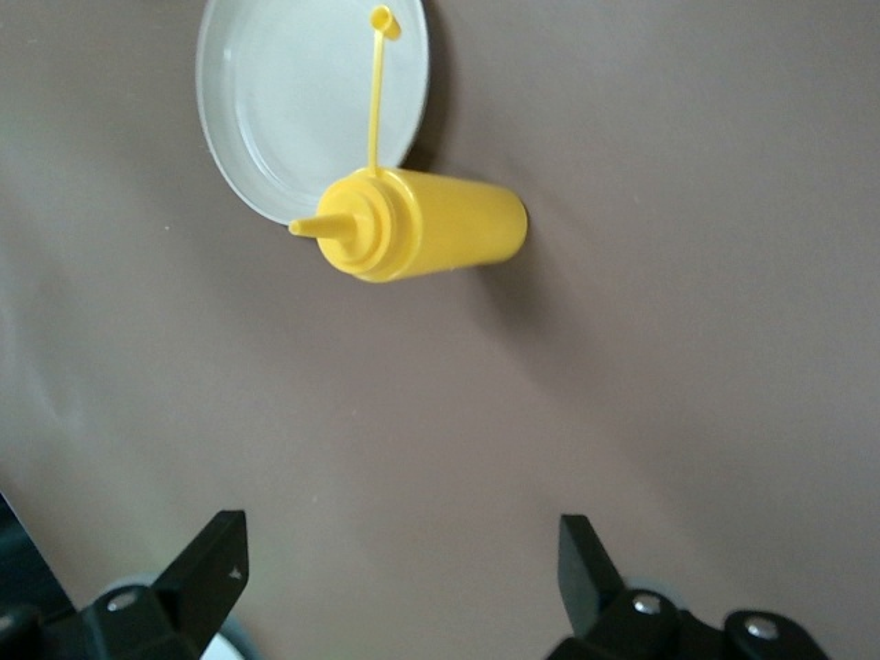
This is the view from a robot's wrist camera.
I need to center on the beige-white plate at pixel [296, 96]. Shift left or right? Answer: Left.
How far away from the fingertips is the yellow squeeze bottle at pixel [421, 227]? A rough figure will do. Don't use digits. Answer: Twelve centimetres.
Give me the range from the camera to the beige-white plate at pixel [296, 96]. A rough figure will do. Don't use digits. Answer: Thirty-seven centimetres.
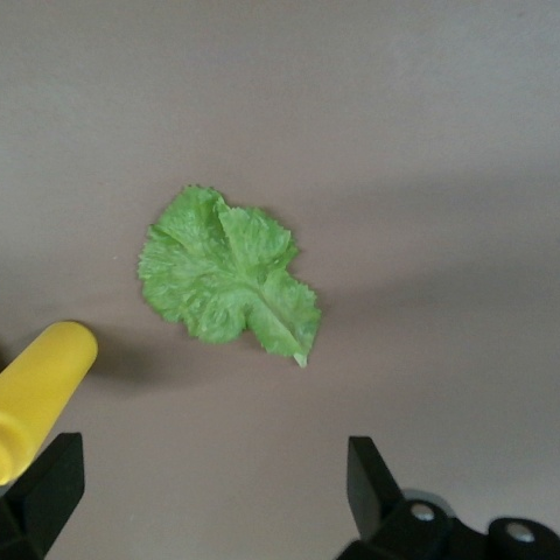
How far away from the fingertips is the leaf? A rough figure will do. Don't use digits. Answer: Twenty centimetres.
